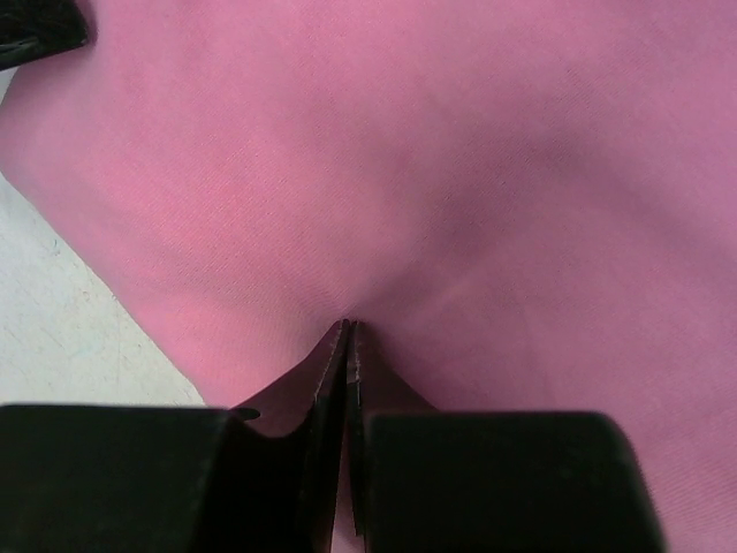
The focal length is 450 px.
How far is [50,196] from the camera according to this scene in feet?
0.53

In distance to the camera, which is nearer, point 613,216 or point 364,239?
point 613,216

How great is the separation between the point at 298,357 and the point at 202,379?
0.04 meters

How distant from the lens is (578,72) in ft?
0.35

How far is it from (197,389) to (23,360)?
0.12m

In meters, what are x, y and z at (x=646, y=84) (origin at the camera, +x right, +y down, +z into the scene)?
(0.064, -0.046, 0.103)

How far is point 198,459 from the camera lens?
3.1 centimetres

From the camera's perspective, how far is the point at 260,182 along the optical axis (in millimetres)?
139

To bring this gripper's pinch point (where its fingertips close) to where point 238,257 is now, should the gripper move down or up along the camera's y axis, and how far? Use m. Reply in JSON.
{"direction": "up", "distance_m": 0.025}

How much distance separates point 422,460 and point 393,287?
104mm

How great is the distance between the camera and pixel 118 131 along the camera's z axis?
147mm

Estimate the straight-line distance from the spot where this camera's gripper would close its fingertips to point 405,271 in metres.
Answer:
0.03

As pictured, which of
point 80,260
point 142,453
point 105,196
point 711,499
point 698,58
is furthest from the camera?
point 80,260

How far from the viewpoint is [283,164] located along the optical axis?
136 mm

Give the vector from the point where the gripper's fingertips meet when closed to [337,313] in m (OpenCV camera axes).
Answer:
(-0.003, -0.007, -0.007)

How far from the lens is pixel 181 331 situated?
6.35 inches

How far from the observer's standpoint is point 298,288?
0.471ft

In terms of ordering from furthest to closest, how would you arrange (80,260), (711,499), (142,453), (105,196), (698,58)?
(80,260) → (105,196) → (711,499) → (698,58) → (142,453)

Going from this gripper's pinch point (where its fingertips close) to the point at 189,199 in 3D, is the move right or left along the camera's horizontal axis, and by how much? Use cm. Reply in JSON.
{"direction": "left", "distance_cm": 5.2}

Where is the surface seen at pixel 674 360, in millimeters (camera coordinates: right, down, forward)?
(79, 20, 115)

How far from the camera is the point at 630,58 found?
0.10 m

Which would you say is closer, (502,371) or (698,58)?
(698,58)

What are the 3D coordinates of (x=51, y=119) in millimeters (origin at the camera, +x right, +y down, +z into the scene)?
(-108, -56, 152)

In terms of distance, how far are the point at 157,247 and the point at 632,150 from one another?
14.4 cm

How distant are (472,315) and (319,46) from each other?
0.283 feet

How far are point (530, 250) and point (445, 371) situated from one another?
4.3cm
